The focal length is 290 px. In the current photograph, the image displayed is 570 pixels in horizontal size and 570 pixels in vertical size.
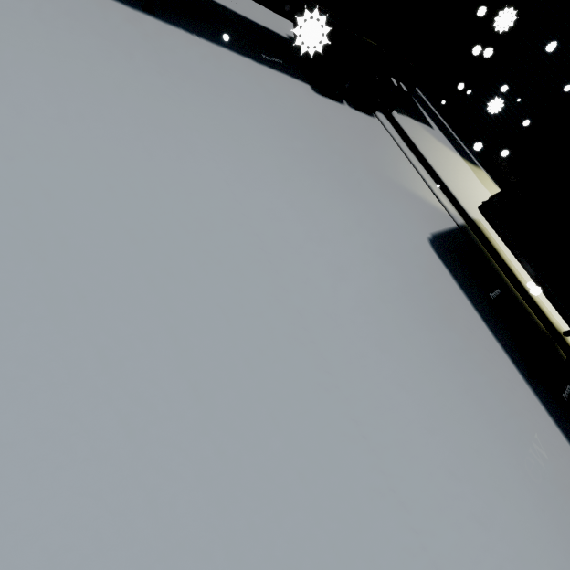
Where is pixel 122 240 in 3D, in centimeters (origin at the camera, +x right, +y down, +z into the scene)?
(-183, -50, 330)

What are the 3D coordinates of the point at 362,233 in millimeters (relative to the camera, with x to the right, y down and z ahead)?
(1493, -1004, 5638)

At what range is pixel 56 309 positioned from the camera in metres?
2.71

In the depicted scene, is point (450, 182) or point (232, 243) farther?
point (450, 182)

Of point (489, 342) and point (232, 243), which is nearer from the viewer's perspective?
point (232, 243)

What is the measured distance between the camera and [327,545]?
287 centimetres

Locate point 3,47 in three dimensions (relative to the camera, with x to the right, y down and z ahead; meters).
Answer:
(-3.62, -3.05, 3.73)

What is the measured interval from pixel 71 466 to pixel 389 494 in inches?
128

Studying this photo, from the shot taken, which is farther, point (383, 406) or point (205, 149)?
point (205, 149)

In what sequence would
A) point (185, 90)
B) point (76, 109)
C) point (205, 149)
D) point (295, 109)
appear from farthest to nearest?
point (295, 109) → point (185, 90) → point (205, 149) → point (76, 109)

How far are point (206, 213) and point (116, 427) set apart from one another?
273 centimetres

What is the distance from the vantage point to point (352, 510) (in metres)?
3.13

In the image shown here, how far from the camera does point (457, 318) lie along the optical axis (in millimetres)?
5840

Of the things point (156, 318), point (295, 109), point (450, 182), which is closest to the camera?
point (156, 318)

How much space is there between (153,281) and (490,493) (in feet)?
17.5

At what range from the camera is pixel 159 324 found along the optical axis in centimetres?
307

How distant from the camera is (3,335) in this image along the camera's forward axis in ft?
8.01

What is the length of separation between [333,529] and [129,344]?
2.74 m

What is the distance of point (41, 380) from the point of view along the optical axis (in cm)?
243

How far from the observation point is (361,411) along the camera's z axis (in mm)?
3756

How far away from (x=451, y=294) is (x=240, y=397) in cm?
511

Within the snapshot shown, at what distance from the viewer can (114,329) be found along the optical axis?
9.39 ft

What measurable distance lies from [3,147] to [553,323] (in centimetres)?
1085
